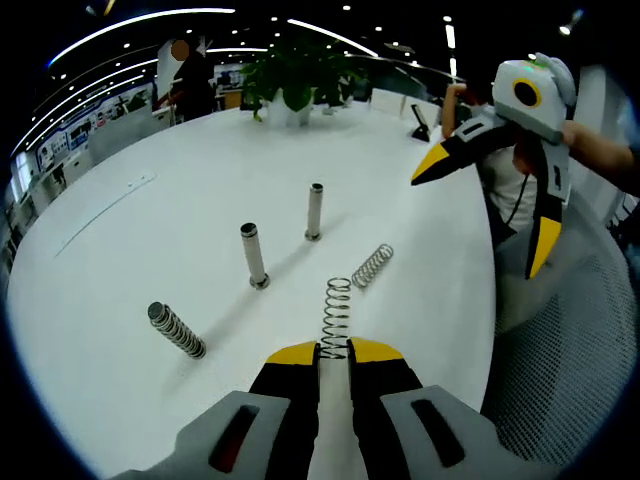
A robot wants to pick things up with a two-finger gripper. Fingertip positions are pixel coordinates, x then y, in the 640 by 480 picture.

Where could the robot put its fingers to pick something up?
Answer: [[361, 254], [391, 272]]

